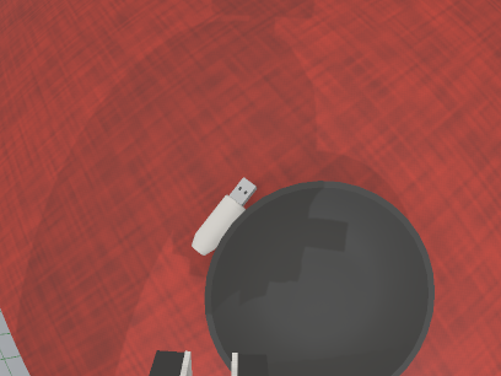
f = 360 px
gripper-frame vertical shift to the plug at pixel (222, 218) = 1.4 in up.
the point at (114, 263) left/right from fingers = 2.4 in left.
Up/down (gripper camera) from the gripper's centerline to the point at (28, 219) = Up.
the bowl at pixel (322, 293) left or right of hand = Right.
